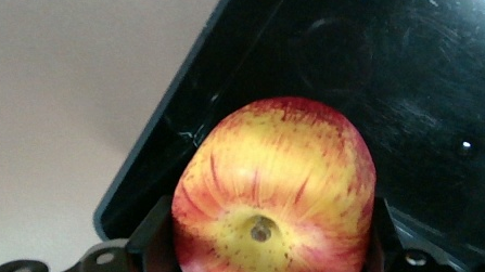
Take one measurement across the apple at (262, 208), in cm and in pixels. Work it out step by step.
True size ≈ 6.3 cm
Edges: (174, 196), (370, 224)
Apparent size = √((370 − 174)² + (224 − 196)²) = 198 px
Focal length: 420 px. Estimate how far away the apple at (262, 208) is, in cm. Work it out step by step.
Distance from the camera = focal length × true size ÷ apparent size = 420 × 6.3 ÷ 198 = 13.4 cm
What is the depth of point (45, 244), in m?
0.345
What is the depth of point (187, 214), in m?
0.132
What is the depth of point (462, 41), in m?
0.252
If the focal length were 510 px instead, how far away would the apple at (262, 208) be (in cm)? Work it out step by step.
Distance from the camera = focal length × true size ÷ apparent size = 510 × 6.3 ÷ 198 = 16.2 cm
